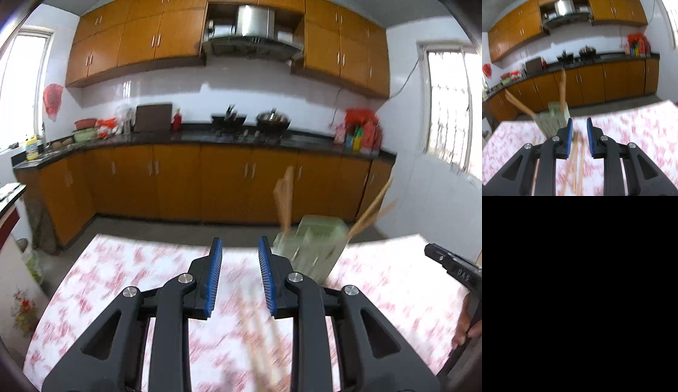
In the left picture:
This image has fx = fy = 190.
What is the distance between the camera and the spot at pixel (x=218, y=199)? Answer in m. It's roughly 1.496 meters from the lens.
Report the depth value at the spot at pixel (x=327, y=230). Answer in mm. Somewhere near 334 millimeters.
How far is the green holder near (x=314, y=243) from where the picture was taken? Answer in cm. I'd say 28.1 centimeters.
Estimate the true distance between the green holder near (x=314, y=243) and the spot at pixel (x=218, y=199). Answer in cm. Somewhere around 125.2 centimeters.
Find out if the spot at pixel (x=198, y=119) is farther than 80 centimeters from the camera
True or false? True.
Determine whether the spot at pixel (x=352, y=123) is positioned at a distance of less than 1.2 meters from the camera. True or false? False.
